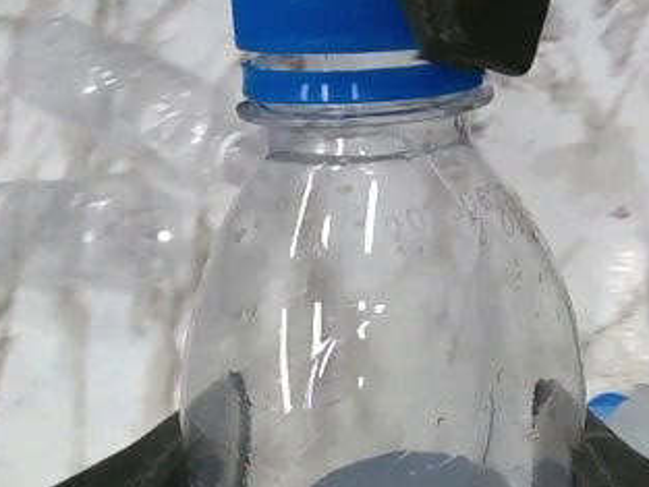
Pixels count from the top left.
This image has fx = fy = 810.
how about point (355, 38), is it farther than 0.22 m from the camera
no
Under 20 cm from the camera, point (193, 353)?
yes
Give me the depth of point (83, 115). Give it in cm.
~52.3 cm
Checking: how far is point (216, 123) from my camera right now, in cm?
~47.0 cm
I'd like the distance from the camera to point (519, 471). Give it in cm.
~9.8 cm
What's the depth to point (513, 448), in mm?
~97 mm
